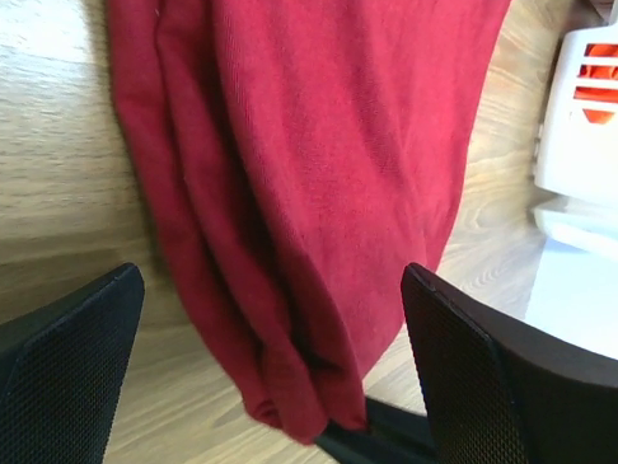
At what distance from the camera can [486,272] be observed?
0.535 m

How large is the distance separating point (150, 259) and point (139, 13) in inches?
3.15

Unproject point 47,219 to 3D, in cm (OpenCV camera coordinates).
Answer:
(-7.4, -0.4, 13.7)

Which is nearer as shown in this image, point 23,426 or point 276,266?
point 23,426

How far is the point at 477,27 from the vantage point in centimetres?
27.6

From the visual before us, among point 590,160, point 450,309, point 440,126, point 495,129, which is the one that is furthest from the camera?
point 590,160

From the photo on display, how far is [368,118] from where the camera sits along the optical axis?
20.0 cm

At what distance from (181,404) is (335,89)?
140 mm

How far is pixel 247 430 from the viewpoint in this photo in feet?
0.816

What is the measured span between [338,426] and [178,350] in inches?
2.74

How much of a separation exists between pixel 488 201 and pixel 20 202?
0.426 meters

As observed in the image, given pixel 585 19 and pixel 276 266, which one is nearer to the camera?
pixel 276 266

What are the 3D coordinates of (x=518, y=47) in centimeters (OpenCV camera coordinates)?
(18.0, -15.9, 42.7)

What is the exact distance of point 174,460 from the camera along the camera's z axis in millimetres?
210

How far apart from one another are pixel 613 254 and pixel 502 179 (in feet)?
0.635

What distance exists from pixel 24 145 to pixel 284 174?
0.247ft

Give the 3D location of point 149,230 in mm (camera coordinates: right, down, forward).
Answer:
(-54, -1, 167)

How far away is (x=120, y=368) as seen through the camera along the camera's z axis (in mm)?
131

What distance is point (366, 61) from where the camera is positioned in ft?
0.622

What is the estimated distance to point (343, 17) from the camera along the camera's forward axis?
177mm

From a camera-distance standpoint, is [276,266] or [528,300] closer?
[276,266]

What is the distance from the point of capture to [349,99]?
191mm

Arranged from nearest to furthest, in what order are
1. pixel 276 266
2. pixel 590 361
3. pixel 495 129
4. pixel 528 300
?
pixel 590 361, pixel 276 266, pixel 495 129, pixel 528 300
